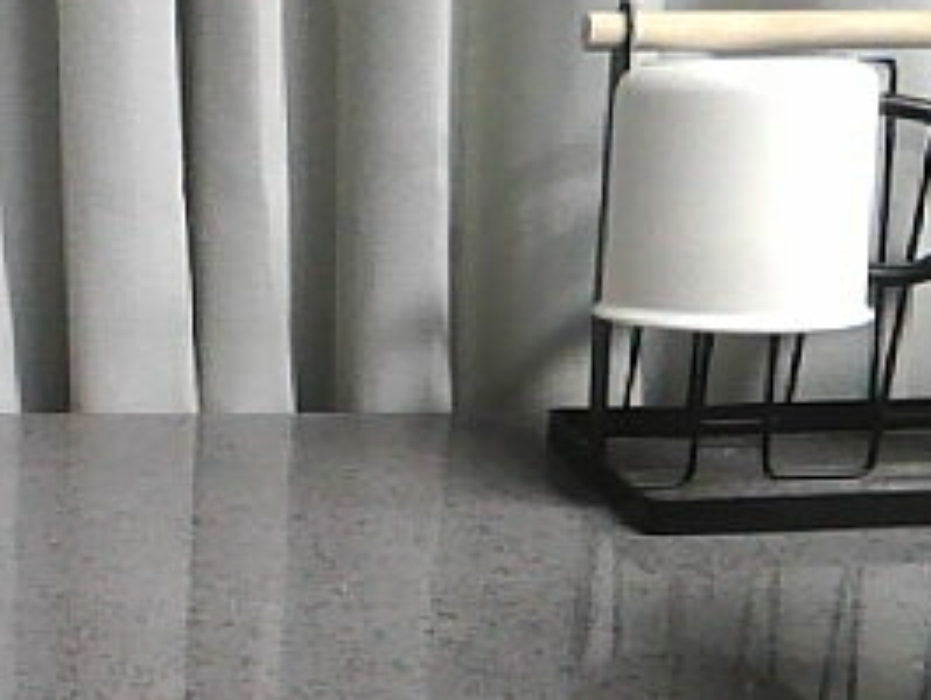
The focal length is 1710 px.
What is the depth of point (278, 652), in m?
0.515
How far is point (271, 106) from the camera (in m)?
0.748
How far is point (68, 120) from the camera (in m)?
0.758
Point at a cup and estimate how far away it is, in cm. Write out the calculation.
Position in the image: (743, 155)
Endpoints: (791, 57), (791, 330)
Apparent span = 330 − 57 = 273 px
Physical span ≈ 8.9 cm
Distance = focal length × physical span / apparent span = 1710 × 8.9 / 273 = 55.7 cm
